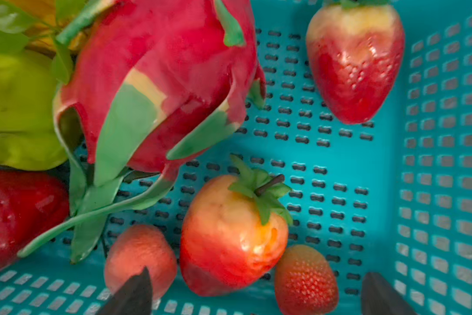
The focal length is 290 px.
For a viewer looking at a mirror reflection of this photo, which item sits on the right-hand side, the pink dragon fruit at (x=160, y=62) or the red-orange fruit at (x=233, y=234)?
the pink dragon fruit
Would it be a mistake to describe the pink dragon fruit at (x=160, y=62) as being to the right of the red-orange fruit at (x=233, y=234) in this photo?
yes
